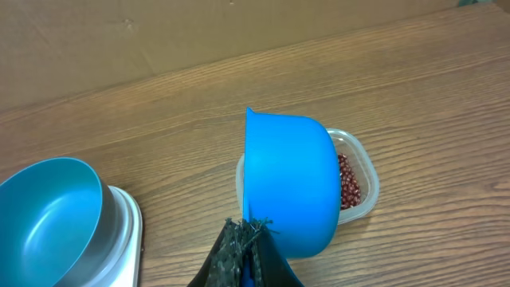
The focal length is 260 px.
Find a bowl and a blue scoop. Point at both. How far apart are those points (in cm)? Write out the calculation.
Bowl: pixel (59, 210), depth ≈ 35.5 cm
Blue scoop: pixel (291, 159), depth ≈ 10.6 cm
Offset in the image plane ≈ 29.7 cm
Depth offset = 35.5 - 10.6 = 24.9 cm
Distance = √(offset in the image plane² + depth offset²) = √(29.7² + 24.9²) = 38.8 cm
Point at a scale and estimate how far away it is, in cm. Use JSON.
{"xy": [115, 274], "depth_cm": 31.5}
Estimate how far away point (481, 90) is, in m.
0.42
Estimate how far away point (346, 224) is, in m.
0.33
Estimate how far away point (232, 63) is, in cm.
53.7
